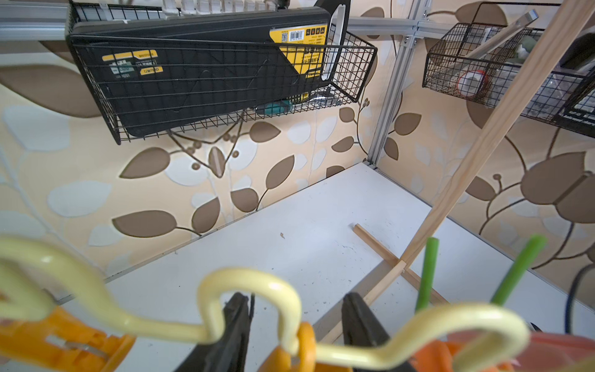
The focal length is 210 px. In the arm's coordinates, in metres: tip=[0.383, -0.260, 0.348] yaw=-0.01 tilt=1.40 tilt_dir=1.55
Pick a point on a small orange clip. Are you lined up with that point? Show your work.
Small orange clip: pixel (302, 348)
Where the gripper would land if lowered vertically: below the picture
Error right in the picture ≈ 0.001 m
Error up in the picture ≈ -0.021 m, ignoring height (the point only appears above the landing spot because of the viewpoint)
Picture right, in the arm's axes = (cos(yaw), sin(yaw)) = (cos(-0.01), sin(-0.01)) = (1.000, -0.010)
Picture up, in the arm's axes = (-sin(yaw), cos(yaw)) = (0.010, 1.000)
Move = error right × picture right + error up × picture up = 0.001 × (1.000, -0.010) + (-0.021) × (0.010, 1.000) = (0.001, -0.021) m
New position = tip + move = (0.383, -0.260) + (0.001, -0.021) = (0.384, -0.281) m
Length of the move = √(0.001² + (-0.021)²) = 0.021 m
Lined up (within 0.02 m)? 0.021 ≥ 0.02, so no
